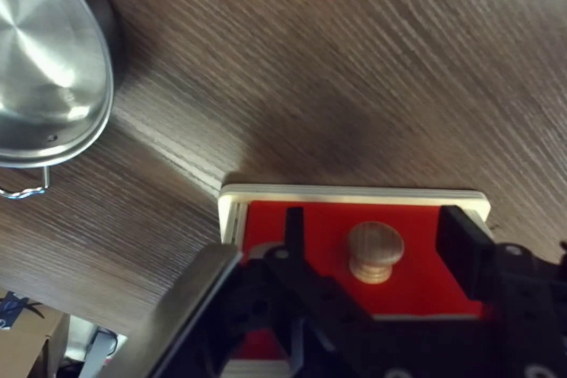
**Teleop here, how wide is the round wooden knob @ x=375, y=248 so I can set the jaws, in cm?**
About 2.6cm.

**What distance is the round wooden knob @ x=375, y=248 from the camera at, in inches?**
About 7.0in.

